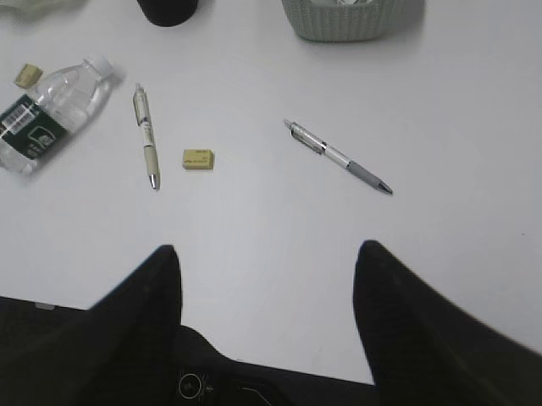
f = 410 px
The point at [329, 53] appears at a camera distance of 51 cm.
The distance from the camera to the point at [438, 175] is 44 cm.
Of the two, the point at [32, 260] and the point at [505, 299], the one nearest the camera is the point at [505, 299].
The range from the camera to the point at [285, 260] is 43 cm.
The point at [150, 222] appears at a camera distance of 47 cm.
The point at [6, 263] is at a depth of 47 cm.
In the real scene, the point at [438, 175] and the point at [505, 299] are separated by 14 cm, point to point.
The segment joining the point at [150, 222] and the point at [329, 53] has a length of 29 cm.
